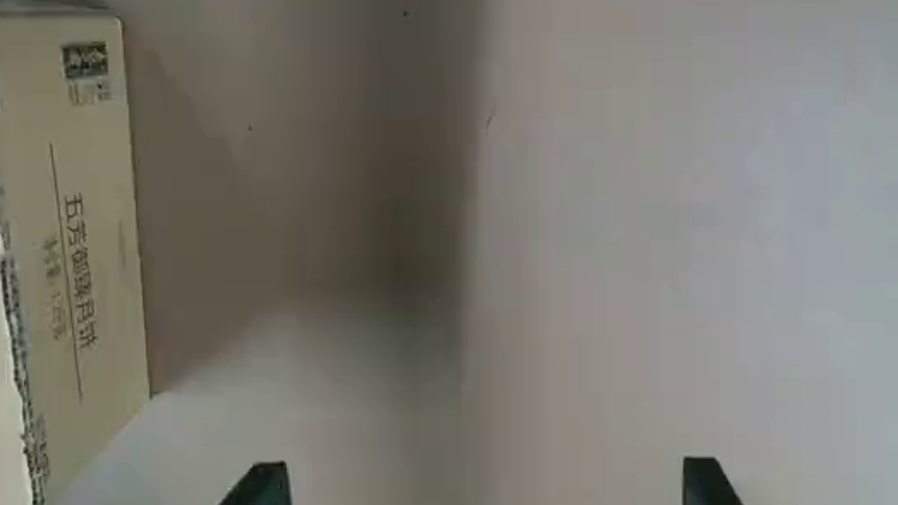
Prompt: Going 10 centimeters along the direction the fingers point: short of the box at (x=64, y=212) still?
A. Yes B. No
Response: A.

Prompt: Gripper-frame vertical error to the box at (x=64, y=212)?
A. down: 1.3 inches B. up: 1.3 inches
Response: B.

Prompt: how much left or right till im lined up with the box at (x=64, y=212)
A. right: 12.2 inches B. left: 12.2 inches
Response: B.

